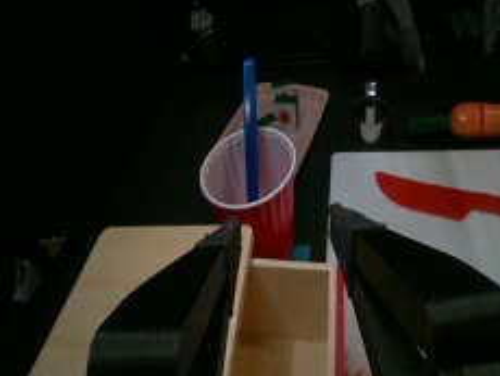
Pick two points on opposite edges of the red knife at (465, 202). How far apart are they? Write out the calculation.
True size ≈ 2.7 cm
Opposite edges: (462, 218), (467, 192)
Apparent size = √((467 − 462)² + (218 − 192)²) = 26 px
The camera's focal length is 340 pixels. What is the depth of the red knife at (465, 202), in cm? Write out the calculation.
Distance from the camera = focal length × true size / apparent size = 340 × 2.7 / 26 = 35.3 cm
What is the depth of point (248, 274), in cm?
26.7
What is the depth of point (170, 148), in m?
0.540
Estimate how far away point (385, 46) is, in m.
0.563
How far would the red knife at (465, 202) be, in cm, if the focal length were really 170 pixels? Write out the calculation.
Distance from the camera = focal length × true size / apparent size = 170 × 2.7 / 26 = 17.7 cm
